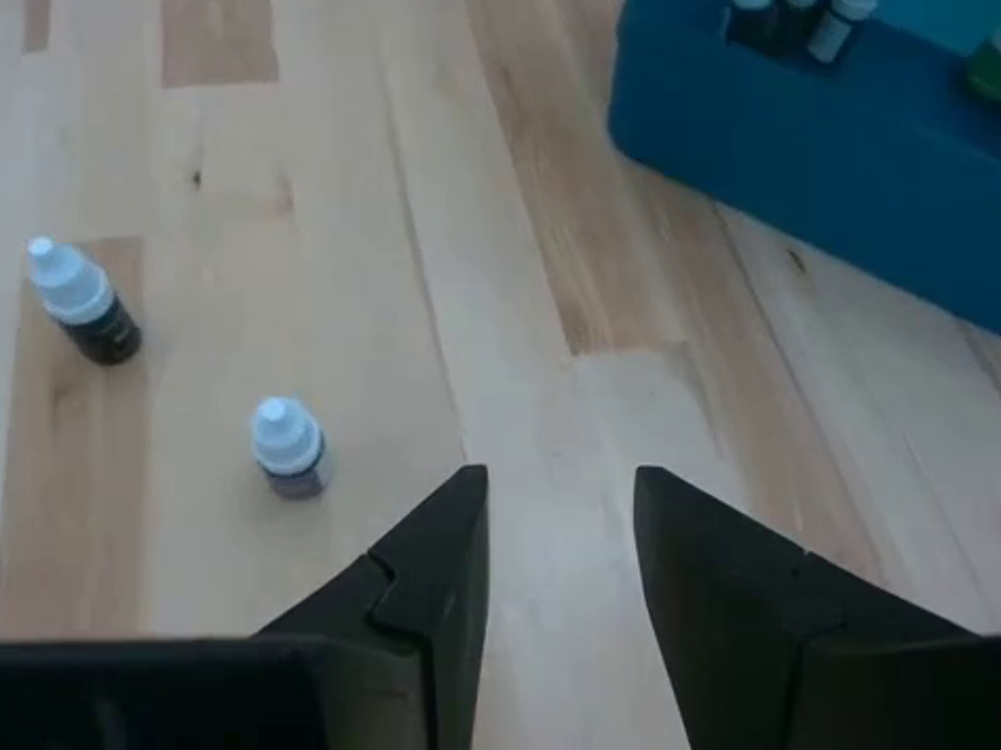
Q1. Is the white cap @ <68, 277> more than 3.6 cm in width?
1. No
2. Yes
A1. 1

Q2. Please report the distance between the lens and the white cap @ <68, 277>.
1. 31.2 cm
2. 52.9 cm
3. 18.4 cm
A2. 3

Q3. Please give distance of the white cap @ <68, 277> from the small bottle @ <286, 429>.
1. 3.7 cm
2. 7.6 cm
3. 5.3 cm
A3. 2

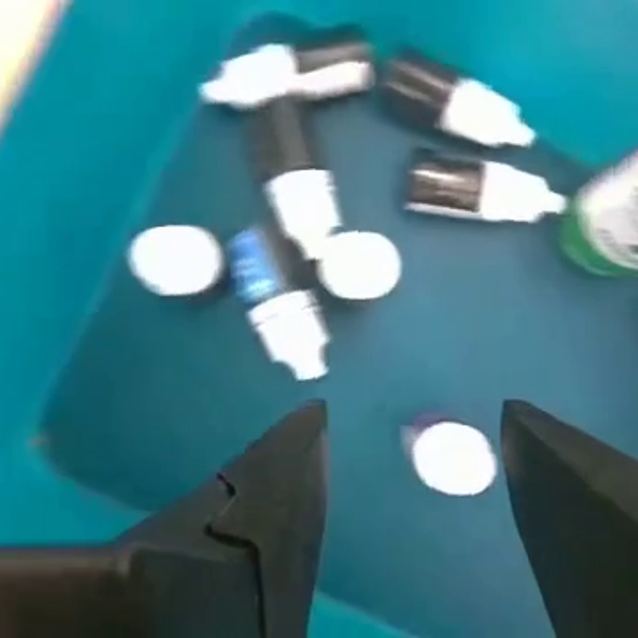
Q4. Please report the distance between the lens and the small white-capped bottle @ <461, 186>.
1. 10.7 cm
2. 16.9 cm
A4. 2

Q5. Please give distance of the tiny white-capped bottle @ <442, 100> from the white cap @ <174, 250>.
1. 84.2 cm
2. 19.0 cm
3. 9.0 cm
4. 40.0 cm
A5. 3

